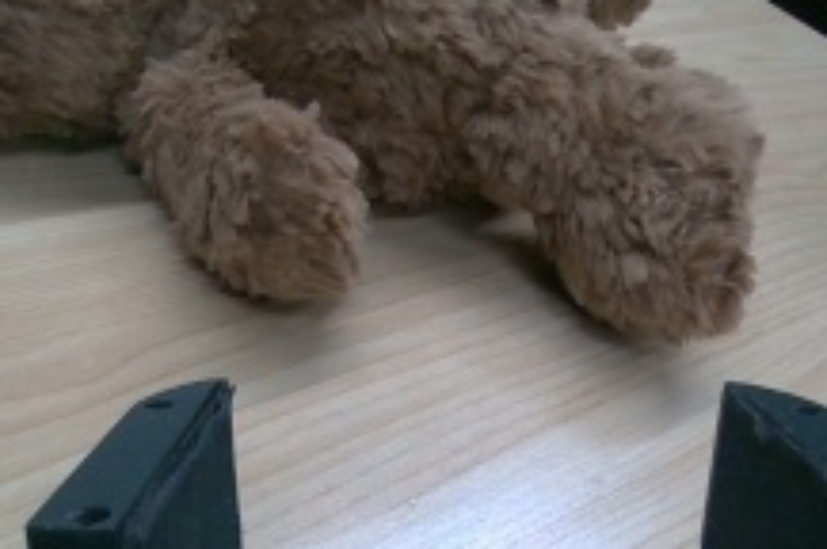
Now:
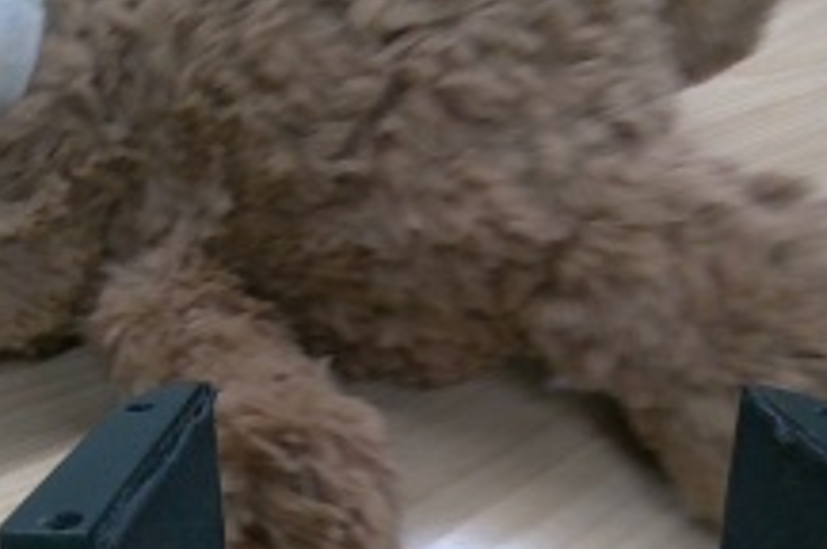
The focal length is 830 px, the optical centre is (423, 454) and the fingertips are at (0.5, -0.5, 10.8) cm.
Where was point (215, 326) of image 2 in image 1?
[235, 94]
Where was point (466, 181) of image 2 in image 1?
[433, 7]
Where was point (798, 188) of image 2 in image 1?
[664, 57]
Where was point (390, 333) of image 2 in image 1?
[363, 135]
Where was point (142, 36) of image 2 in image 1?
out of view
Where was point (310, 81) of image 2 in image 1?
out of view
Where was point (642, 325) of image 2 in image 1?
[549, 139]
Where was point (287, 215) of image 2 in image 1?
[298, 23]
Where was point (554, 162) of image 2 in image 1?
[496, 4]
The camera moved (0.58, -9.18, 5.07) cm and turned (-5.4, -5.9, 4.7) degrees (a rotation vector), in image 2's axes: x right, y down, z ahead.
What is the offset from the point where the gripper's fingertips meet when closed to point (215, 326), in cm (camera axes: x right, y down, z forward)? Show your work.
Same point in image 1: (235, 94)
Lens distortion: small
Without the rotation = (235, 94) rotated by (5.4, 5.9, -4.7) degrees = (284, 19)
Shift in y = 19 - 326 = -307 px
Pixels from centre = 19 - 454 = -435 px
Depth = (focal length · move down - pixels from centre · move ahead) / shift = (830 · (-9.18) - (-435) · 5.07) / (-307) = (-7619.4 - (-2205.45)) / (-307) = -5413.95 / (-307) = 17.6 cm
Right of the camera = (x - centre x) · depth / focal length = (215 - 423) · 17.6 / 830 = -4.4 cm
Down from the camera = (y - centre y) · depth / focal length = (326 - 454) · 17.6 / 830 = -2.7 cm
Offset = (right, down, depth) - fingertips = (-4.4, -2.7, 17.6) - (0.5, -0.5, 10.8) = (-4.9, -2.2, 6.8) cm
Between the fingers? no
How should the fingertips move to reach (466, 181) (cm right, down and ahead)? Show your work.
Same point in image 1: (433, 7)
Lens distortion: small
Without the rotation = (433, 7) rotated by (5.4, 5.9, -4.7) degrees = (479, -105)
Shift in y = -105 - 181 = -286 px
Pixels from centre = -105 - 454 = -559 px
Depth = (focal length · move down - pixels from centre · move ahead) / shift = (830 · (-9.18) - (-559) · 5.07) / (-286) = (-7619.4 - (-2834.13)) / (-286) = -4785.27 / (-286) = 16.7 cm
Right of the camera = (x - centre x) · depth / focal length = (466 - 423) · 16.7 / 830 = 0.9 cm
Down from the camera = (y - centre y) · depth / focal length = (181 - 454) · 16.7 / 830 = -5.5 cm
Offset = (right, down, depth) - fingertips = (0.9, -5.5, 16.7) - (0.5, -0.5, 10.8) = (0.4, -5.0, 5.9) cm
Between the fingers? no
